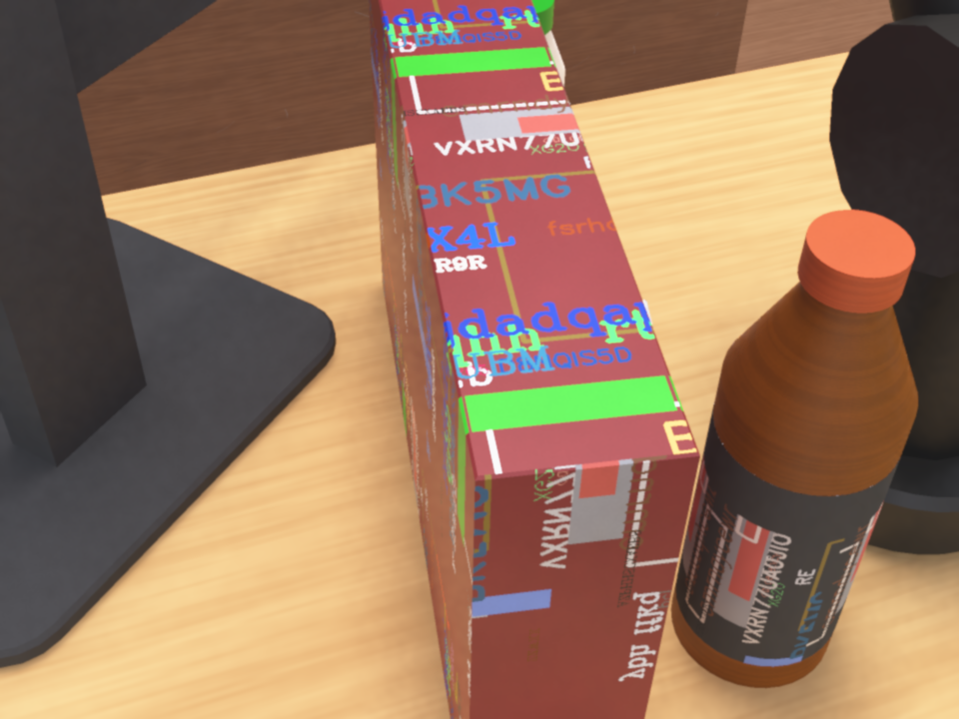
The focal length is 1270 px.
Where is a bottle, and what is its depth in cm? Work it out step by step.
Location: (798, 458)
Opposite edges: (712, 414), (890, 480)
Span in pixels = sqrt((890 - 712)^2 + (480 - 414)^2) = 190 px
Real span: about 5.8 cm
Distance from the camera = focal length * real span / span in pixels = 1270 * 5.8 / 190 = 38.8 cm
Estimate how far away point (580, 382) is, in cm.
32.2
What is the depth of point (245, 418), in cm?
54.2
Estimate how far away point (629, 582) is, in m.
0.339
